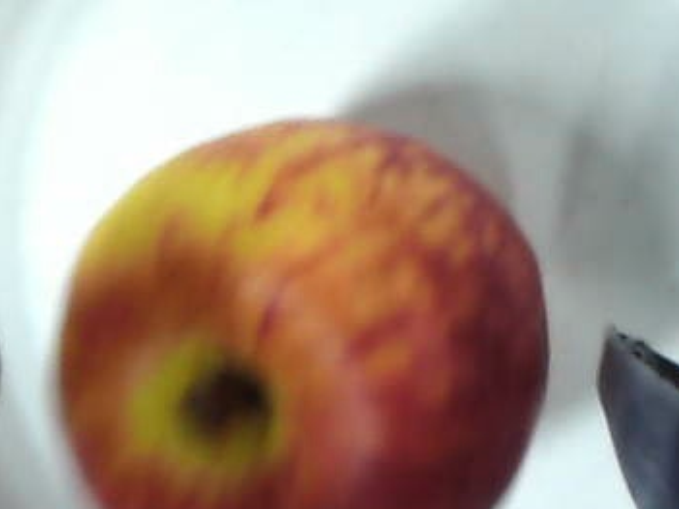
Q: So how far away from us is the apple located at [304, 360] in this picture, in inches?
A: 4.2 in
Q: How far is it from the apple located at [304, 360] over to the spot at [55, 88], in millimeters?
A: 107 mm
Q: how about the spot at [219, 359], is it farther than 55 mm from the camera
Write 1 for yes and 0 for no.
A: 1
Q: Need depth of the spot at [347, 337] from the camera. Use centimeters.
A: 10.5 cm
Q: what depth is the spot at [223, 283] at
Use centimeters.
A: 10.8 cm
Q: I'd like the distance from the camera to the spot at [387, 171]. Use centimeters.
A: 11.5 cm
